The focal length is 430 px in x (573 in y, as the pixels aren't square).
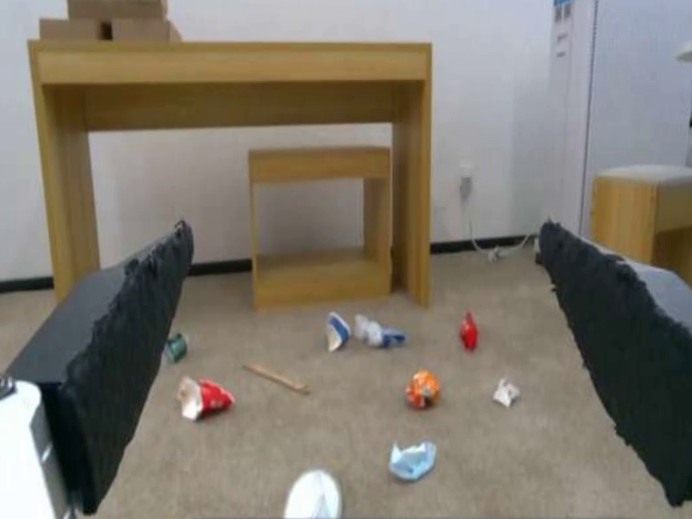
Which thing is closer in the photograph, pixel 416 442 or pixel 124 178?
pixel 416 442

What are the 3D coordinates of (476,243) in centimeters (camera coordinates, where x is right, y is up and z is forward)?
(74.9, 7.2, 246.1)

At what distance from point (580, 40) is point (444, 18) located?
0.675 metres

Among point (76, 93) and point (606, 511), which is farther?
point (76, 93)

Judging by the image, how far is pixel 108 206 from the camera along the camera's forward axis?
6.564ft

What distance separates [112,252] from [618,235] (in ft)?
7.237

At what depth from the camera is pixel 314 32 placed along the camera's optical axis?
81.91 inches

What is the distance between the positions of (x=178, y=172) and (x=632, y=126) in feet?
6.904

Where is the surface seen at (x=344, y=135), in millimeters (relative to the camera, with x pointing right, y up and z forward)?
(-11, 493, 2218)

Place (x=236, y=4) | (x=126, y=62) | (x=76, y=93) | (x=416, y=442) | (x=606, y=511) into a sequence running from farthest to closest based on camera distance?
1. (x=236, y=4)
2. (x=76, y=93)
3. (x=126, y=62)
4. (x=416, y=442)
5. (x=606, y=511)

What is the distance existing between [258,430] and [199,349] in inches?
19.03

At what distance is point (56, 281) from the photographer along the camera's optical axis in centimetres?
141.9

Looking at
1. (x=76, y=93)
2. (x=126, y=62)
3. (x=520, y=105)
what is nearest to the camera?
(x=126, y=62)

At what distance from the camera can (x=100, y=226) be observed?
6.577 feet

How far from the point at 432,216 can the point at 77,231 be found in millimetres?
1707

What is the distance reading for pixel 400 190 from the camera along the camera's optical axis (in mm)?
1884

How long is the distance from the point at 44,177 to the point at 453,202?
1909 millimetres

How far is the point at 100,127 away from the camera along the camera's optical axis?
1.688m

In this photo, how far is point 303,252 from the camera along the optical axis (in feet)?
6.939

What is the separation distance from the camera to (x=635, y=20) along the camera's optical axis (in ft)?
5.895

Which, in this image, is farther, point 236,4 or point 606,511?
point 236,4

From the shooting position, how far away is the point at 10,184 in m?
1.876

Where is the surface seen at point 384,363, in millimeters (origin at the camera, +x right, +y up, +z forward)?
(121, -246, 1350)
